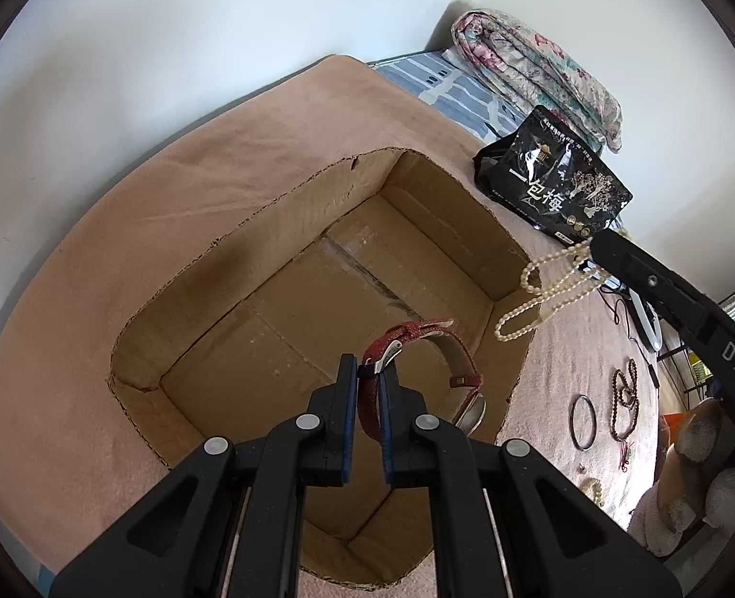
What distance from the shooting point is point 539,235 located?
1.245ft

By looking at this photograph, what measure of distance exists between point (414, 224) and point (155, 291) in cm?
22.0

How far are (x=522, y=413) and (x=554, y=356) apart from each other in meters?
0.093

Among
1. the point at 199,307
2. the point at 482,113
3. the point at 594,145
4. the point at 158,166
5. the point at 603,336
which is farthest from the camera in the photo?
the point at 594,145

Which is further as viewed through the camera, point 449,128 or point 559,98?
point 559,98

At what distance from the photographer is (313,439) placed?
0.247 feet

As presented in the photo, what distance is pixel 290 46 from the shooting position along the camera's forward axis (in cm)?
26.8

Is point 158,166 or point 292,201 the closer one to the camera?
point 292,201

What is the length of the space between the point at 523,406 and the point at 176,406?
27.6 centimetres

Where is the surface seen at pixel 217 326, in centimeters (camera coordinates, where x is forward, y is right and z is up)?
(16.5, -9.3, -1.7)

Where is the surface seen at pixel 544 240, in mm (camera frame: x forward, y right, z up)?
(381, 267, 86)

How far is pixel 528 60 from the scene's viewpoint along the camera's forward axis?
2.064 ft

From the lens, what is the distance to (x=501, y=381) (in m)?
0.176

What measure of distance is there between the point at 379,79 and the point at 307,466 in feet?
1.695

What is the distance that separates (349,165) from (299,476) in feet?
0.613

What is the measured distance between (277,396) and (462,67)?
1.097 metres

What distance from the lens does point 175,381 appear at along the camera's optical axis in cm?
14.2

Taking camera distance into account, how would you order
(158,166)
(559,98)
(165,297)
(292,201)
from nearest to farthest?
(165,297) < (292,201) < (158,166) < (559,98)

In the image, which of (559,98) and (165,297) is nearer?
(165,297)

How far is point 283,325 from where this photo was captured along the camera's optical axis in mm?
183

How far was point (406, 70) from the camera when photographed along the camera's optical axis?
0.542m

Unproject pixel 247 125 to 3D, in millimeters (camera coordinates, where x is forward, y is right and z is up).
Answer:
(249, -125, 179)

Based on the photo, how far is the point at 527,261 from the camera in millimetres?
221
